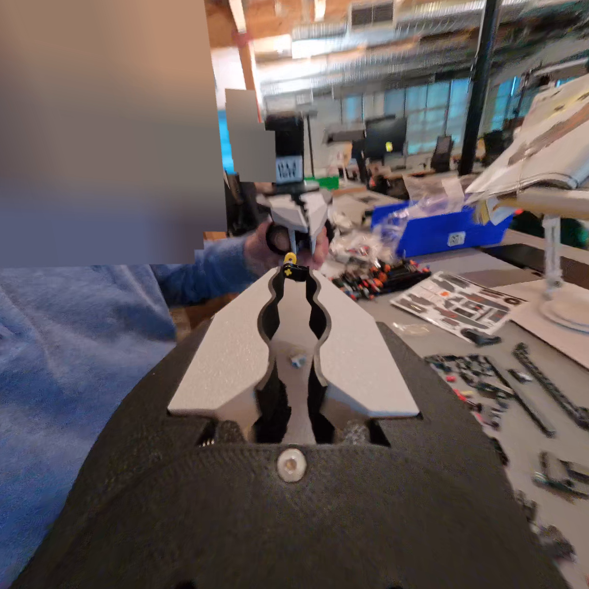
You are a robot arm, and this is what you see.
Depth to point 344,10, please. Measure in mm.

Approximately 3833 mm

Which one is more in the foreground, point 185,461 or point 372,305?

Point 185,461

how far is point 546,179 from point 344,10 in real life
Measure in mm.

Approximately 5538 mm

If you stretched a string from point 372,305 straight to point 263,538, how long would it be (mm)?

Approximately 453 mm

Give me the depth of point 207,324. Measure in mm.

Approximately 91 mm

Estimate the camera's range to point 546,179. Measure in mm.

Approximately 321 mm

